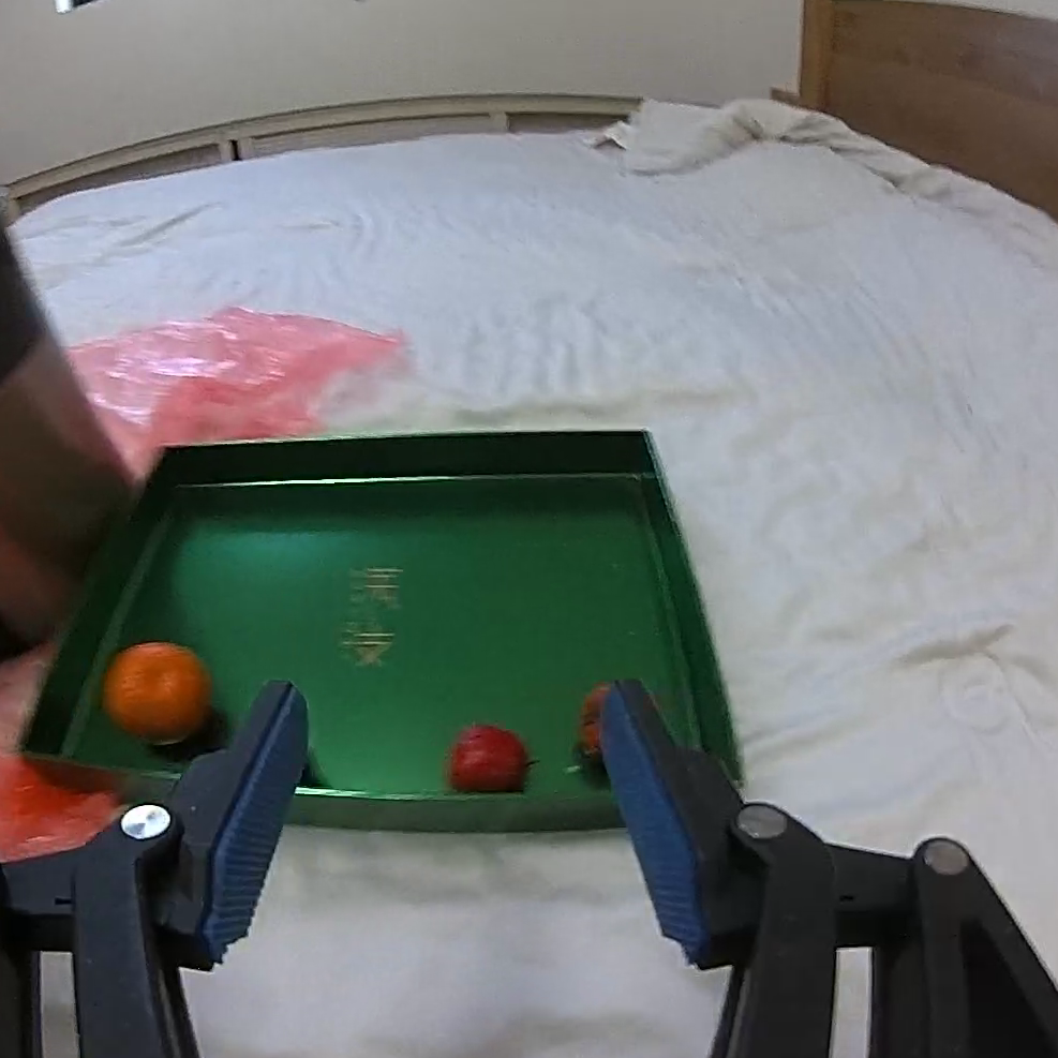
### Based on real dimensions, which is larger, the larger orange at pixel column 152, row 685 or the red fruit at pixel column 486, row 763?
The larger orange.

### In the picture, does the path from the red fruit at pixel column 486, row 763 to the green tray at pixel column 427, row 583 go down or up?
Up.

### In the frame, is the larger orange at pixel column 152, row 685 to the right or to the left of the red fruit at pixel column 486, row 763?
Left.

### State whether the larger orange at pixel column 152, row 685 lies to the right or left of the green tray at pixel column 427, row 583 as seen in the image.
Left.

